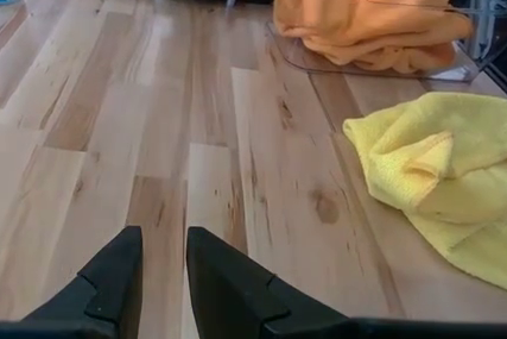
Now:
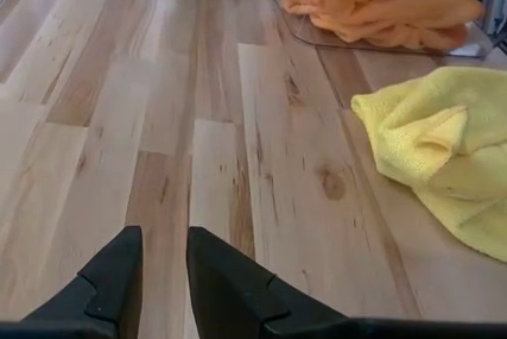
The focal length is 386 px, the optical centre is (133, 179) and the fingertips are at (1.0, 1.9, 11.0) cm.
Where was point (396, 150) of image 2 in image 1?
[386, 175]
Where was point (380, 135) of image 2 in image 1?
[371, 159]
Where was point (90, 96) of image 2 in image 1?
[87, 121]
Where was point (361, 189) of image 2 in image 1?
[354, 213]
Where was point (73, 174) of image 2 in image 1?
[70, 198]
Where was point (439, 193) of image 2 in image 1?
[429, 217]
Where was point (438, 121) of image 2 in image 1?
[426, 147]
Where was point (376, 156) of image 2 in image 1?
[368, 180]
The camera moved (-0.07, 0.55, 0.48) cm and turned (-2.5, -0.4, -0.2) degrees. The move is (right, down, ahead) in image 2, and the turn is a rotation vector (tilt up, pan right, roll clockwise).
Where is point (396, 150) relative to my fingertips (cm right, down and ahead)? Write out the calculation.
Same point in image 1: (386, 175)
Lens distortion: small, but the point shifts too little to triangulate reliably
Depth by eye: about 25.1 cm
Right of the camera: about 17.3 cm
Down from the camera: about -1.9 cm
Offset = (right, down, depth) - fingertips = (17.3, -1.9, 25.1) - (1.0, 1.9, 11.0) = (16.3, -3.8, 14.1) cm
Between the fingers? no
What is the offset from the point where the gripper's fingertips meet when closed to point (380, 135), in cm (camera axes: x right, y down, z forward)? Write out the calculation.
Same point in image 1: (371, 159)
Lens distortion: small
Corrected for the turn = (371, 159) rotated by (2.5, 0.4, 0.2) degrees = (376, 143)
Disparity in y = 143 - 135 = 8 px, too small to triangulate
Depth by eye: about 26.9 cm
Right of the camera: about 17.4 cm
Down from the camera: about -3.1 cm
Offset = (right, down, depth) - fingertips = (17.4, -3.1, 26.9) - (1.0, 1.9, 11.0) = (16.4, -5.0, 15.9) cm
Between the fingers? no
